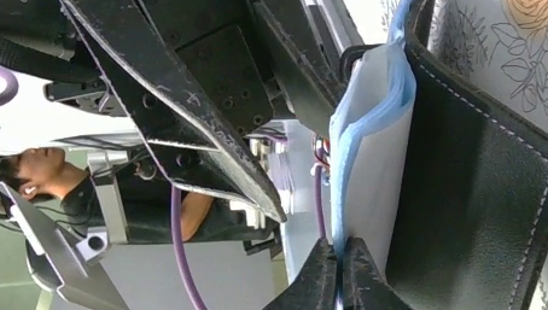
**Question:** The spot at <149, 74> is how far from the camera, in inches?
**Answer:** 7.9

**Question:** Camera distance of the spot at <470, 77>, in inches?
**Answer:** 8.2

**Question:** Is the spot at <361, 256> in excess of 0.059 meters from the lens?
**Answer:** yes

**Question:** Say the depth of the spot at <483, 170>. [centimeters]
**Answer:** 11.8

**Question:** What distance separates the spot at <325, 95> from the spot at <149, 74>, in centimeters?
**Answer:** 6.5

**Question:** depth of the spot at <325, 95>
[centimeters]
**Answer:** 19.8

